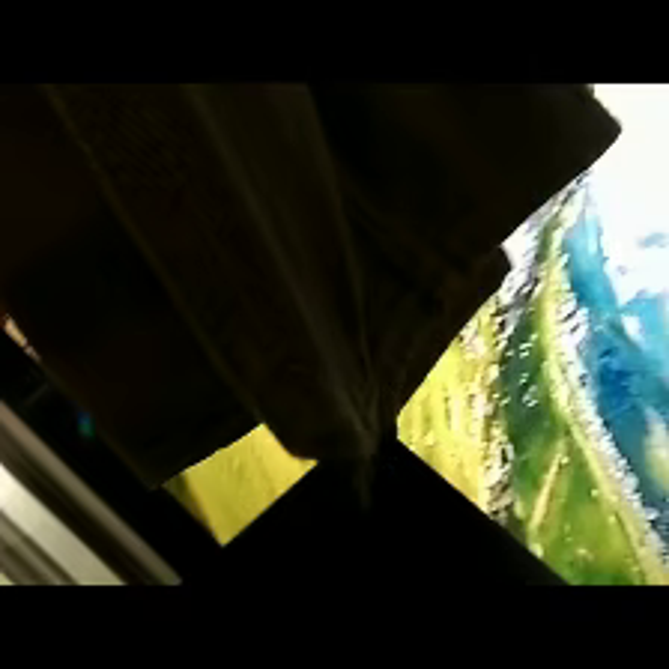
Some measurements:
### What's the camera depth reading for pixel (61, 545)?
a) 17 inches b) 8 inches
a) 17 inches

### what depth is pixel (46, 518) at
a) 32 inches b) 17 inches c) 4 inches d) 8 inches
b) 17 inches

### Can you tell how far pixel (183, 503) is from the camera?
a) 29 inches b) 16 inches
b) 16 inches

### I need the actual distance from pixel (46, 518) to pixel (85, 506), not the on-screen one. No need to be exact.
1 inch.

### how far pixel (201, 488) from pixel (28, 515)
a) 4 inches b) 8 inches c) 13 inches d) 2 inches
a) 4 inches

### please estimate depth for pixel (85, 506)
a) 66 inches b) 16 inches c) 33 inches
b) 16 inches

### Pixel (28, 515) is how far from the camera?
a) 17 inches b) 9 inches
a) 17 inches

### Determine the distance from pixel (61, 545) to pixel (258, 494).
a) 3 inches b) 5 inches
b) 5 inches

